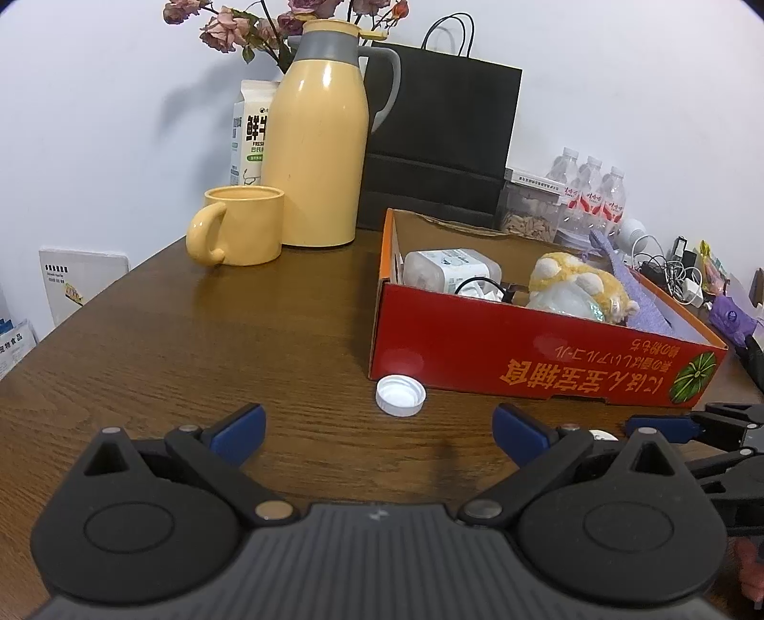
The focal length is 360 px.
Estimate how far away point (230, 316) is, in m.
0.280
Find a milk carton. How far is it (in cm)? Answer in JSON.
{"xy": [250, 139], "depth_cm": 45.6}
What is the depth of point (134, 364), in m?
0.205
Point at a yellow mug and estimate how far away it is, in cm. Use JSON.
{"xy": [243, 227], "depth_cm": 35.2}
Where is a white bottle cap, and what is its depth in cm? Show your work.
Pixel: (400, 396)
Edge pixels: (375, 396), (426, 396)
Apparent size = 426 - 375 = 51 px
Actual size ≈ 3.1 cm
Depth = focal length * actual size / apparent size = 360 * 3.1 / 51 = 21.9 cm
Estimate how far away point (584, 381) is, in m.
0.224
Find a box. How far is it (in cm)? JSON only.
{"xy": [525, 367], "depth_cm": 21.9}
